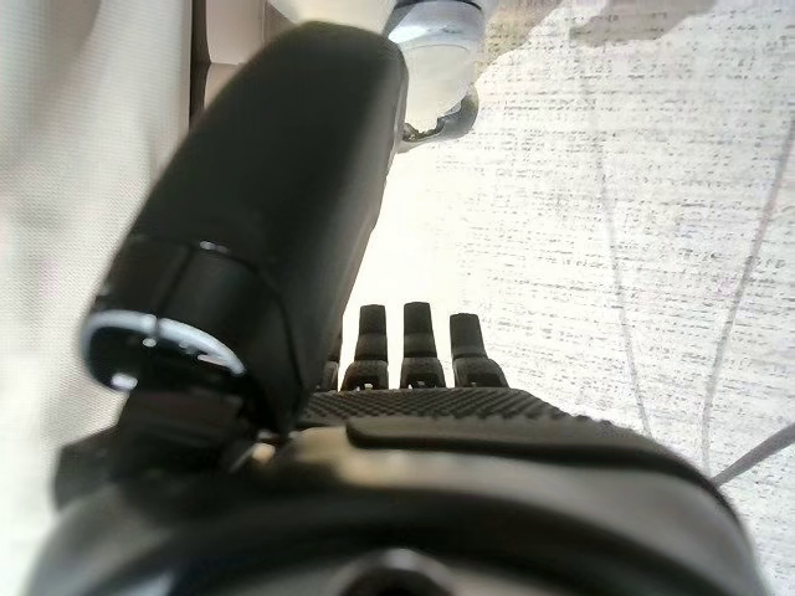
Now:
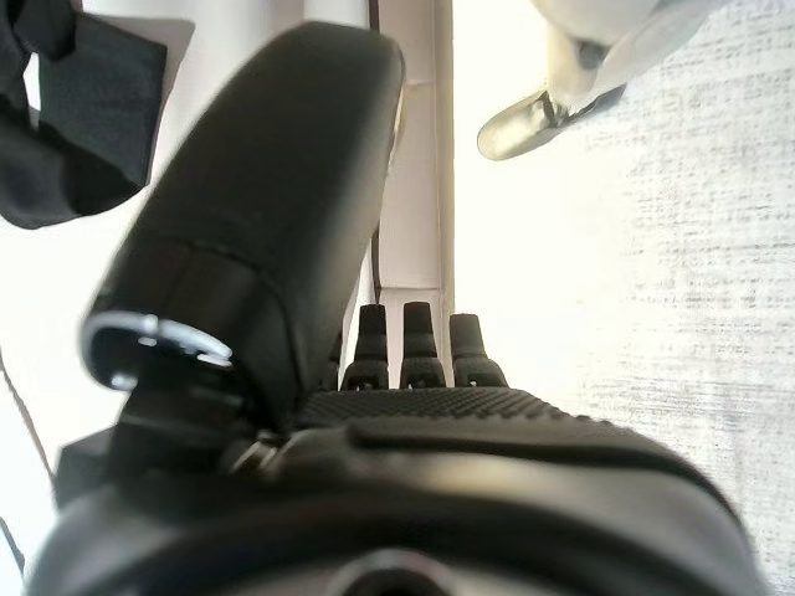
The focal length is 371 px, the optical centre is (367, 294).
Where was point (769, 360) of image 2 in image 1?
[555, 385]
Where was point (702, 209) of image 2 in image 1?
[519, 243]
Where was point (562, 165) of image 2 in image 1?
[415, 180]
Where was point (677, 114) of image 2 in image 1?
[511, 154]
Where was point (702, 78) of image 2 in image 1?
[535, 124]
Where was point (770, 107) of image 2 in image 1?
[585, 162]
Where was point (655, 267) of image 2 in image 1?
[476, 289]
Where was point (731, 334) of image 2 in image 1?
[528, 358]
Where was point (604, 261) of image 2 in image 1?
[438, 276]
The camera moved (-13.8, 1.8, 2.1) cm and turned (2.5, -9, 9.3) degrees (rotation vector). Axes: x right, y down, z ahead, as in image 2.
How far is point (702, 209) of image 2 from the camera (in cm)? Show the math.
Same point in image 1: (519, 243)
Lens distortion: small
With the camera's turn undone = (519, 243) rotated by (-2.5, 9, -9.3) degrees = (581, 225)
Shift in x = 581 - 702 = -121 px
Pixels from centre = 581 - 367 = 214 px
Depth = (focal length * move right - pixels from centre * move ahead) / shift = (371 * (-13.8) - 214 * 2.1) / (-121) = (-5119.8 - 449.4) / (-121) = -5569.2 / (-121) = 46.0 cm
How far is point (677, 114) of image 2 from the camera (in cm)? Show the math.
Same point in image 1: (511, 154)
Lens distortion: small
With the camera's turn undone = (511, 154) rotated by (-2.5, 9, -9.3) degrees = (554, 136)
Shift in x = 554 - 677 = -123 px
Pixels from centre = 554 - 367 = 187 px
Depth = (focal length * move right - pixels from centre * move ahead) / shift = (371 * (-13.8) - 187 * 2.1) / (-123) = (-5119.8 - 392.7) / (-123) = -5512.5 / (-123) = 44.8 cm
